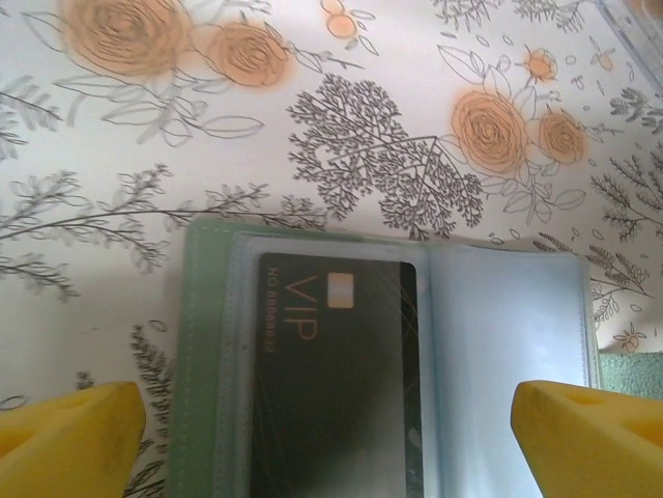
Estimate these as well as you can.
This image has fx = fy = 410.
Check whether the black VIP card @ (337, 431) sits less than 0.02 meters away from the jaw tips.

No.

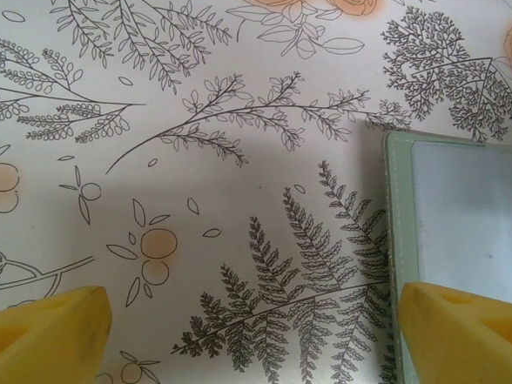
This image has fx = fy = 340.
Check whether the sage-green card holder @ (455, 194) sits less than 0.05 meters away from the jaw tips.

No.

